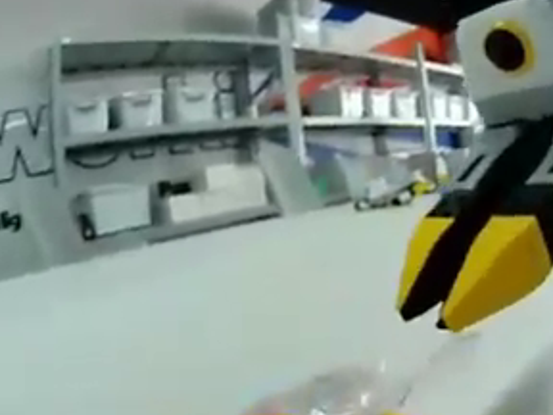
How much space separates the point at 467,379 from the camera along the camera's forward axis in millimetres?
215

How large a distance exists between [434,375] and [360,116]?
318.4 cm

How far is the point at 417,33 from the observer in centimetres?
429.2

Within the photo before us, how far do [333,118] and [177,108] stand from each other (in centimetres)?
117.9

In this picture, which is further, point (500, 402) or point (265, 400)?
point (265, 400)

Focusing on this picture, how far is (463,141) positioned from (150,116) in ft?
10.453

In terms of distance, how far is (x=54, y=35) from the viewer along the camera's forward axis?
280.0 centimetres

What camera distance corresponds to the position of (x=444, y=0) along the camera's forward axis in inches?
160.22

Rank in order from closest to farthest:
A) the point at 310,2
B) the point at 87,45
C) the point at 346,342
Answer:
the point at 346,342
the point at 87,45
the point at 310,2

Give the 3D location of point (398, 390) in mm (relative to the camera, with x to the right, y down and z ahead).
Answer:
(72, 112, 222)

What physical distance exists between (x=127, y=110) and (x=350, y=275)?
250.8cm

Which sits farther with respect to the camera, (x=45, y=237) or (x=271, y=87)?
(x=271, y=87)

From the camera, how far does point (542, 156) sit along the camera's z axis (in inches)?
6.75

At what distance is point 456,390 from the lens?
0.207 m

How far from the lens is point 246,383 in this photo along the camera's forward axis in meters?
0.266

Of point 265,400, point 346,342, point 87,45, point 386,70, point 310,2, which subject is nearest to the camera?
point 265,400

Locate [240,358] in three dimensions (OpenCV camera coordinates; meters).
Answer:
(-0.031, 0.120, 0.311)

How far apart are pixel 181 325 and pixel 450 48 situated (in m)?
5.011

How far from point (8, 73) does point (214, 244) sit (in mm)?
2786

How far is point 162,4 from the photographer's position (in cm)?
324.7

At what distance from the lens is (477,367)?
225 millimetres

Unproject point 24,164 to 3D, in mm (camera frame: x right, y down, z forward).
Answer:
(-1883, -350, 2582)

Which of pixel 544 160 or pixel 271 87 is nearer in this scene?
pixel 544 160
